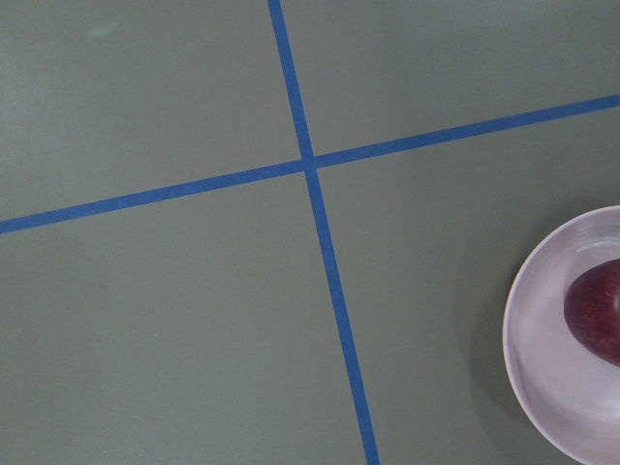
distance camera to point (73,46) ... 364 millimetres.
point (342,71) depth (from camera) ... 366 millimetres.
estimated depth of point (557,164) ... 364 millimetres.
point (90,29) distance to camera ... 365 millimetres.
